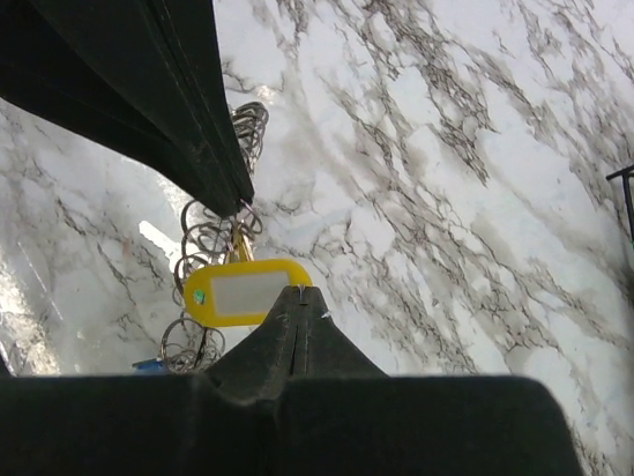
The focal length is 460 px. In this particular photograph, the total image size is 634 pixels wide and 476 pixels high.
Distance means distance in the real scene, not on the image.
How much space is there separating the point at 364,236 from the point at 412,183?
0.07 metres

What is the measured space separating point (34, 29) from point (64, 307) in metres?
0.22

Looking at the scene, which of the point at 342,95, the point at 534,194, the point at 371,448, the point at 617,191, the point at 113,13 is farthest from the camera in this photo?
the point at 617,191

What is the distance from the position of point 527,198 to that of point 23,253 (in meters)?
0.40

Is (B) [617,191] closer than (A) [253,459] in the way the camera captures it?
No

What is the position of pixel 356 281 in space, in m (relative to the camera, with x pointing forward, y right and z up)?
(0.343, 0.030, -0.033)

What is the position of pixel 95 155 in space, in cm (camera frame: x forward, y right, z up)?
(31.6, -15.5, 5.8)

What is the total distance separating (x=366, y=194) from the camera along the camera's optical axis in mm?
364

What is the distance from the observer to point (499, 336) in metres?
0.36

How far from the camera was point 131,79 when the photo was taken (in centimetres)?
9.6

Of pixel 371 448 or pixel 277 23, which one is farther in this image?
pixel 277 23

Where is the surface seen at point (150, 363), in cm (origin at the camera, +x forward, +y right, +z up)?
(29.2, -10.7, -8.1)

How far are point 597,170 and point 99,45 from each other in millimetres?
472

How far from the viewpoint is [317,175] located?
356 mm

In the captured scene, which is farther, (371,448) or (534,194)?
(534,194)

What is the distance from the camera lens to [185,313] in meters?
0.30

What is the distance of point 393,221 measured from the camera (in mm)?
364

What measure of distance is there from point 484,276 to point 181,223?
24.3cm

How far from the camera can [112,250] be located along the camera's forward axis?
0.30 meters

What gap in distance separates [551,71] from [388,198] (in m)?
0.24

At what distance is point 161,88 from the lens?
4.07 inches

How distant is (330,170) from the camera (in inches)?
14.19

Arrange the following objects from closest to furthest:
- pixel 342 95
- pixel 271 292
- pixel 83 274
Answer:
pixel 271 292 < pixel 83 274 < pixel 342 95
